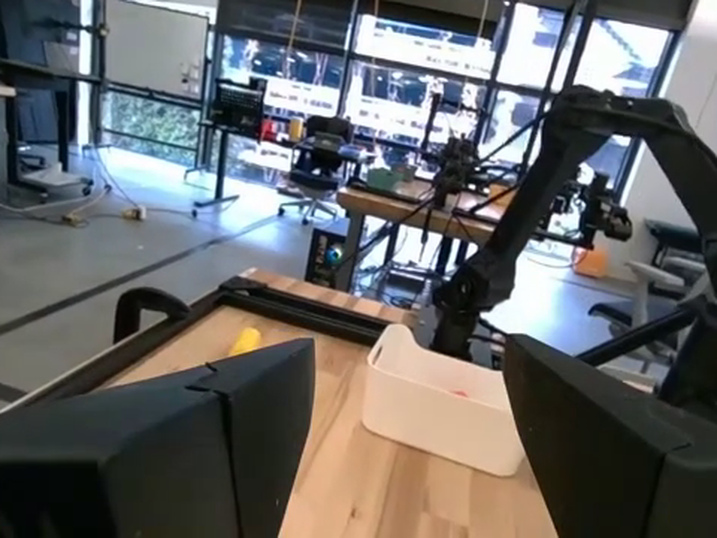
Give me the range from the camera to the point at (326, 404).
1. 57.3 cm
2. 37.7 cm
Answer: 1
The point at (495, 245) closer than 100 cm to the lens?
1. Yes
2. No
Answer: 1
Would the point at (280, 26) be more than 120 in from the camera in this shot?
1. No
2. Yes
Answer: 2
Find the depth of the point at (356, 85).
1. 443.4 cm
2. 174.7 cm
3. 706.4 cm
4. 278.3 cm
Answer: 1
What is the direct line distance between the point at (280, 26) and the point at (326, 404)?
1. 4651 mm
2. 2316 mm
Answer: 1
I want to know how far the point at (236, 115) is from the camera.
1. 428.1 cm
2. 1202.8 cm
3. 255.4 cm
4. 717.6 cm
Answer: 1
